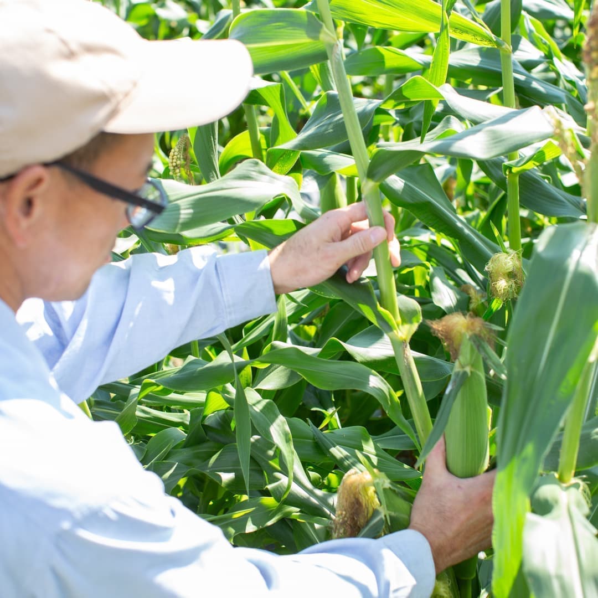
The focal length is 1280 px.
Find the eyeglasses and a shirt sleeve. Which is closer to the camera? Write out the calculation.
Eyeglasses: at (135, 200), depth ≈ 134.5 cm
Shirt sleeve: at (145, 313), depth ≈ 171.7 cm
Compare the depths: 134.5 < 171.7
Closer: eyeglasses
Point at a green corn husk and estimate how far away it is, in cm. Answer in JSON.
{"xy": [466, 413], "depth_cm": 144.6}
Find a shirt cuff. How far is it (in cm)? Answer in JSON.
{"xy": [246, 285], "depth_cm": 172.1}
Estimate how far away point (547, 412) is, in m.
1.260
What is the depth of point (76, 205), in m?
1.318
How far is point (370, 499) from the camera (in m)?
1.504
